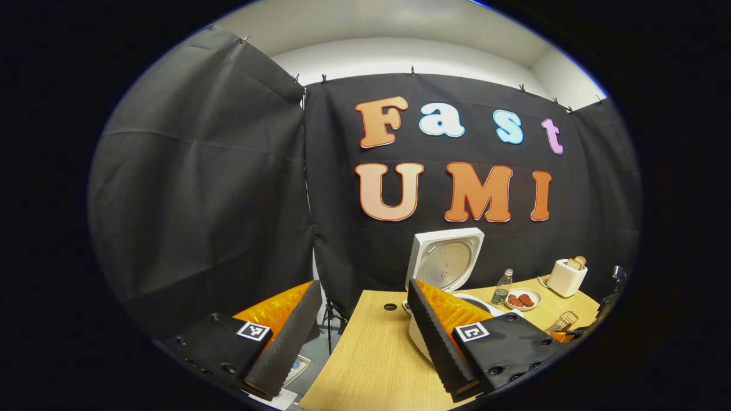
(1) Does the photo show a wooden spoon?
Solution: Nope.
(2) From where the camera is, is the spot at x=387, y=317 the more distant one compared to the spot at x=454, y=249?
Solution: Yep.
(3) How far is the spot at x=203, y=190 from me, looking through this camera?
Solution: The distance from the camera to the spot at x=203, y=190 is 361 millimeters.
